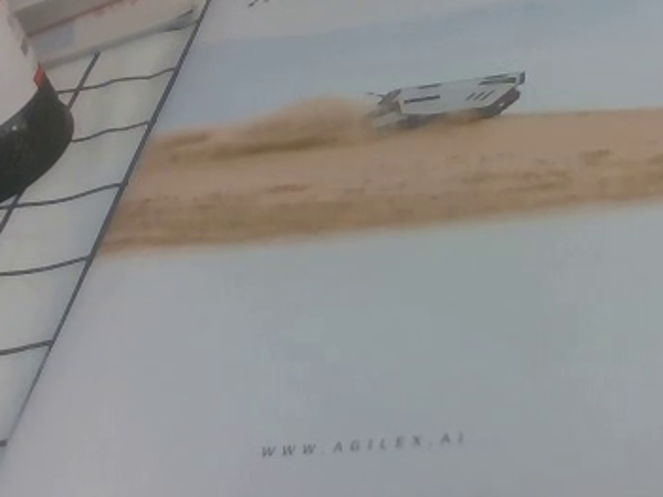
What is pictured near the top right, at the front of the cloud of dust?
A white and black vehicle
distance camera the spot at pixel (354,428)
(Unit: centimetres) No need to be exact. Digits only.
30
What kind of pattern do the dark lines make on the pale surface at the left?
A grid of dark lines
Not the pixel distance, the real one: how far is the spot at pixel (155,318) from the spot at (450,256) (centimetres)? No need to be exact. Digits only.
9
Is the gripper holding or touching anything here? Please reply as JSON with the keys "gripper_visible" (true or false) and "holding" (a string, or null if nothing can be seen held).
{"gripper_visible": false, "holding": null}
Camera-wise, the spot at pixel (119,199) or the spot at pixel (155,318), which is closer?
spot at pixel (155,318)
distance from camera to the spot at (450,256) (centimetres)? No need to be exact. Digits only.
34
